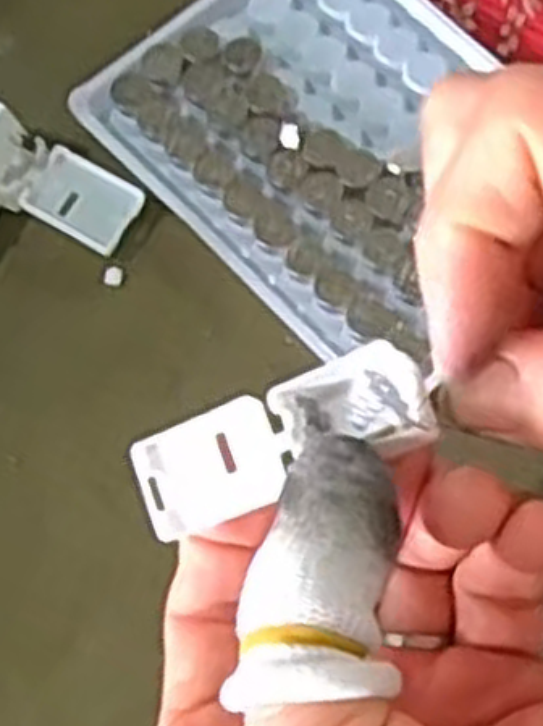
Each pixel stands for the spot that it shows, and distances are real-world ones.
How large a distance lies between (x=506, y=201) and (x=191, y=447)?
0.075 metres

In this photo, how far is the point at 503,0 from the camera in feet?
1.118

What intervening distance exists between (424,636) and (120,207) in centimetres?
15.2

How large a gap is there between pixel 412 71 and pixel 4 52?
4.55 inches

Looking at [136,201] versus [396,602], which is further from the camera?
[136,201]

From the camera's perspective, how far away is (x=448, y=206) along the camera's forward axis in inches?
7.37

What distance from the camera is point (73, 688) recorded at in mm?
281

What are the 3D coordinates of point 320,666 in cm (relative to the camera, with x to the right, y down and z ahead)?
(0.7, 4.5, 17.2)

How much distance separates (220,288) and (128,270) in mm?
28

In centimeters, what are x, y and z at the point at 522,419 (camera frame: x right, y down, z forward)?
(4.3, 1.0, 20.2)

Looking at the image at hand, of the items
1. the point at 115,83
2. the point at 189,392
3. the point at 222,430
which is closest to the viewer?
the point at 222,430

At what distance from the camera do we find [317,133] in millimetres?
324

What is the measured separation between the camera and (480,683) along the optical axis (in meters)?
0.218

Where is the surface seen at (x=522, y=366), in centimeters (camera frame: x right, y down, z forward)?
(4.3, 0.0, 20.1)

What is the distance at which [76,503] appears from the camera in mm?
299

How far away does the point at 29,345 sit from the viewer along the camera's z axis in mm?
319

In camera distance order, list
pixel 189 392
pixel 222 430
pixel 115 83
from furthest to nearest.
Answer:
pixel 115 83 > pixel 189 392 > pixel 222 430

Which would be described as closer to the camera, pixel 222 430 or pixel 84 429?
pixel 222 430

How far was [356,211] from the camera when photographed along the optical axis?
12.39 inches

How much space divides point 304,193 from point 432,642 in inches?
5.37

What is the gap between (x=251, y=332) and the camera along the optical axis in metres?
0.305

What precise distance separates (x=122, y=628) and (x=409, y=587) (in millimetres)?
88
